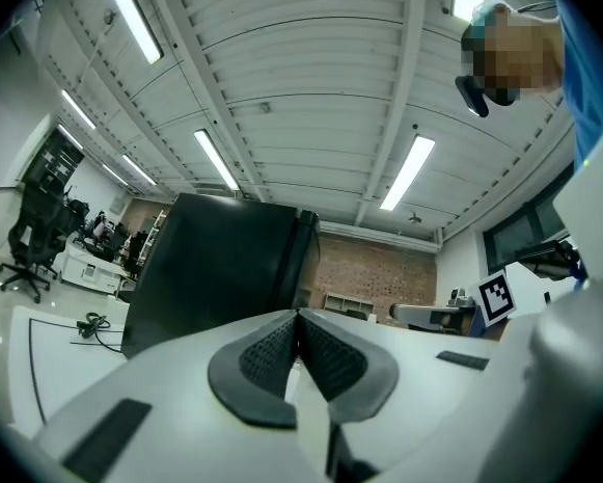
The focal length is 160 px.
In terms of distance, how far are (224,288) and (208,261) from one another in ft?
0.218

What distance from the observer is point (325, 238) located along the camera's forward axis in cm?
329.0

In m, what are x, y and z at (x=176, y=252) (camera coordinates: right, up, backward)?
(-0.271, -0.027, -0.288)

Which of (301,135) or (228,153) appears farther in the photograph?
(228,153)

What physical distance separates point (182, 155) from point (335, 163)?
9.963ft

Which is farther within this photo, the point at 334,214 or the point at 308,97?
the point at 334,214

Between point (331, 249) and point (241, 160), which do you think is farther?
point (331, 249)

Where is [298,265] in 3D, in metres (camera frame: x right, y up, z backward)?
(-0.005, -0.040, -0.261)

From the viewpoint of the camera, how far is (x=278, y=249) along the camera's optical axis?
270mm

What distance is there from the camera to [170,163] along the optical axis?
2494mm

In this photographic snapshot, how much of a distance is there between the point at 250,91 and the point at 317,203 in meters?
2.181

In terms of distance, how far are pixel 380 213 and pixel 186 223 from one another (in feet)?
10.087

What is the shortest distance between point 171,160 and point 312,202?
316.1 cm

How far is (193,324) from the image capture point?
232mm

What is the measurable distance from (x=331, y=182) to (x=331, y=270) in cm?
165.6

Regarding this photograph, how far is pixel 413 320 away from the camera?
0.202 m

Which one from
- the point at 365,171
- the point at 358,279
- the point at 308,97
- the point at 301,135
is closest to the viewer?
the point at 308,97

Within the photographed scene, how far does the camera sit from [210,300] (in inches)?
9.71

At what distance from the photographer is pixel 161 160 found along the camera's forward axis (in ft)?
8.552

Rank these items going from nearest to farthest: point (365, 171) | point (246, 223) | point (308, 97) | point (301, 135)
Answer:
1. point (246, 223)
2. point (308, 97)
3. point (301, 135)
4. point (365, 171)

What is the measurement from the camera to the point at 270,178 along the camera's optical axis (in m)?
2.693

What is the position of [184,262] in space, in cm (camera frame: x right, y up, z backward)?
(-24.2, -4.5, -27.8)

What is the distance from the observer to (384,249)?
305.2cm
